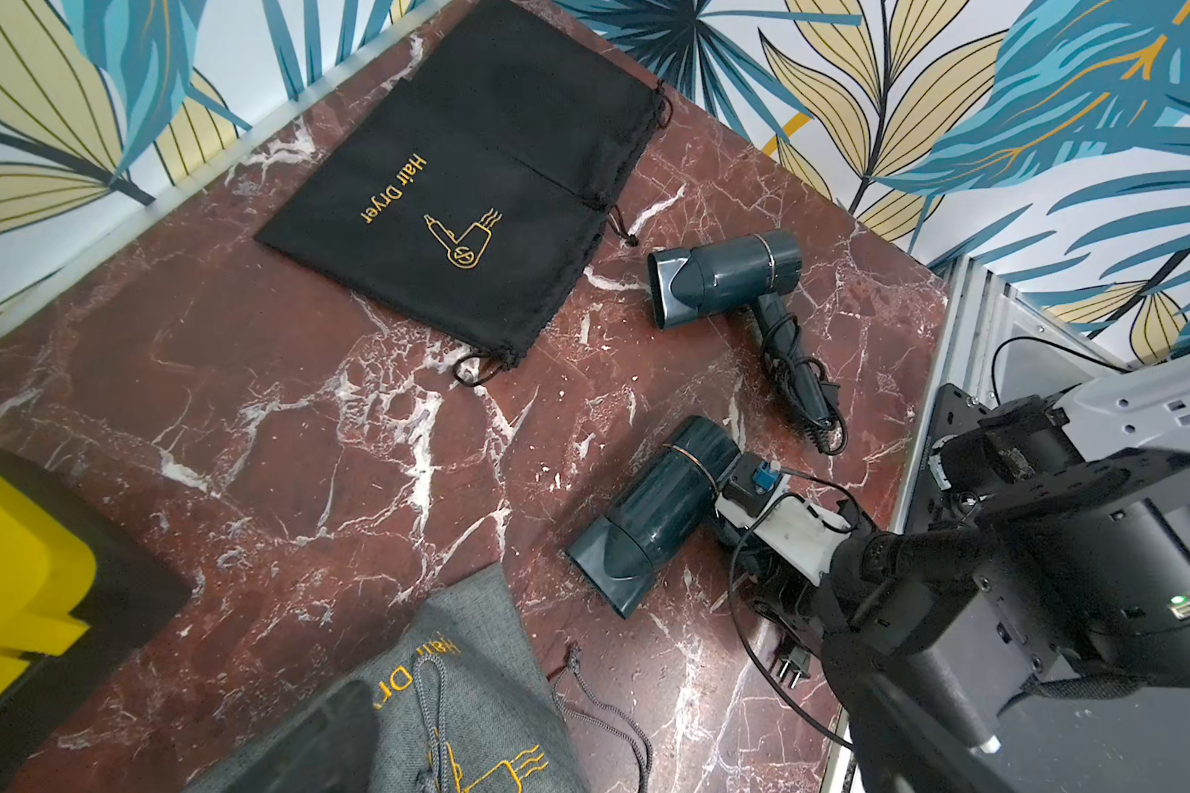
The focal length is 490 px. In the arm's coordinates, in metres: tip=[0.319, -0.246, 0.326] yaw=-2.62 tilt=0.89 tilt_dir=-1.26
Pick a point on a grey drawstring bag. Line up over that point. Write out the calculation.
Grey drawstring bag: pixel (463, 741)
Where the gripper would land: (511, 653)
Offset right in the image ≈ -0.029 m
Offset up in the image ≈ -0.044 m
Image right, in the arm's axes = (cos(yaw), sin(yaw)) = (cos(-2.62), sin(-2.62)) = (-0.867, -0.498)
Image up, in the arm's axes = (-sin(yaw), cos(yaw)) = (0.498, -0.867)
Move = offset right × image right + offset up × image up = -0.029 × (-0.867, -0.498) + (-0.044) × (0.498, -0.867) = (0.003, 0.053) m
Goal = tip + move = (0.319, -0.246) + (0.003, 0.053) = (0.322, -0.193) m
Length of the move = √(0.003² + 0.053²) = 0.053 m
Lined up before the move (within 0.02 m)? 0.053 ≥ 0.02, so no
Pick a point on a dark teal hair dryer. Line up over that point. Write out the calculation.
Dark teal hair dryer: pixel (654, 518)
Where the gripper would land: (511, 653)
Offset right in the image ≈ 0.098 m
Offset up in the image ≈ 0.089 m
Image right, in the arm's axes = (cos(yaw), sin(yaw)) = (cos(-2.62), sin(-2.62)) = (-0.867, -0.498)
Image up, in the arm's axes = (-sin(yaw), cos(yaw)) = (0.498, -0.867)
Move = offset right × image right + offset up × image up = 0.098 × (-0.867, -0.498) + 0.089 × (0.498, -0.867) = (-0.041, -0.126) m
Goal = tip + move = (0.319, -0.246) + (-0.041, -0.126) = (0.278, -0.372) m
Length of the move = √((-0.041)² + (-0.126)²) = 0.133 m
Lined up before the move (within 0.02 m)? 0.133 ≥ 0.02, so no
